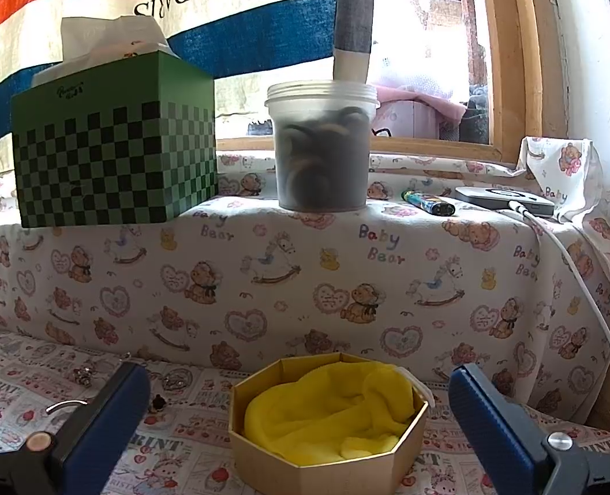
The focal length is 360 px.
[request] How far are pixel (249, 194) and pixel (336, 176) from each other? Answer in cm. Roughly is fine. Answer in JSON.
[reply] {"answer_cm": 13}
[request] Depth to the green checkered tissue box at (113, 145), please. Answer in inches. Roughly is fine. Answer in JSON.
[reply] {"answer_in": 9}
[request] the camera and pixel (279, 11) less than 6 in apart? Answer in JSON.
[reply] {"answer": false}
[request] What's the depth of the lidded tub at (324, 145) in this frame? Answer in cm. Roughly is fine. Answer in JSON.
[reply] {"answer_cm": 27}
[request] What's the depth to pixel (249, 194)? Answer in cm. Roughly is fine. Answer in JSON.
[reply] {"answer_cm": 37}
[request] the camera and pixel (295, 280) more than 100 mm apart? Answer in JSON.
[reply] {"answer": true}
